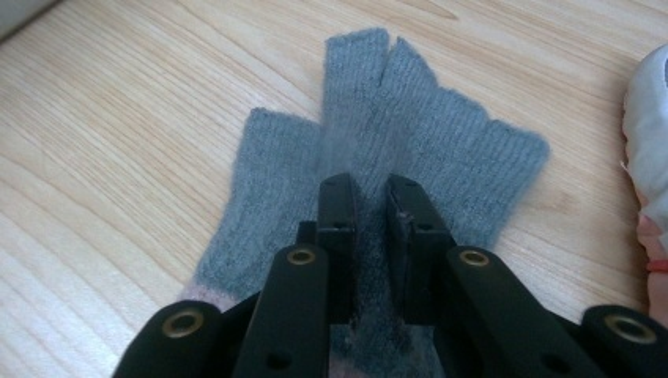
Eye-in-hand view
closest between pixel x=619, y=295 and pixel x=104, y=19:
Pixel x=619, y=295
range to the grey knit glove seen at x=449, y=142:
10.3 cm
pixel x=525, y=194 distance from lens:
11.5 cm
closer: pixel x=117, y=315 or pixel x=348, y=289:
Pixel x=348, y=289
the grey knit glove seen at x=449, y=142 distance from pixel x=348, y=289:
5.7 cm
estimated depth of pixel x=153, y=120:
13.5 cm
